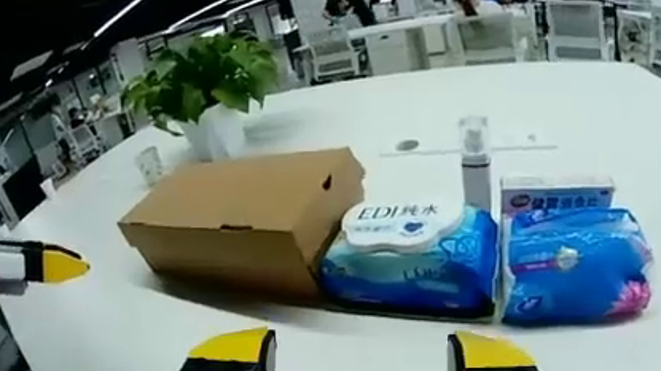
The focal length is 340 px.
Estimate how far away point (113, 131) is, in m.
4.148
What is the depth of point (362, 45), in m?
3.208
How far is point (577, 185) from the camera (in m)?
0.265
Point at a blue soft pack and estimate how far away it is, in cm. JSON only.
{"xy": [402, 255], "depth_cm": 25.5}
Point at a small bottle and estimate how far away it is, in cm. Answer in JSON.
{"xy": [477, 160], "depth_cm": 30.2}
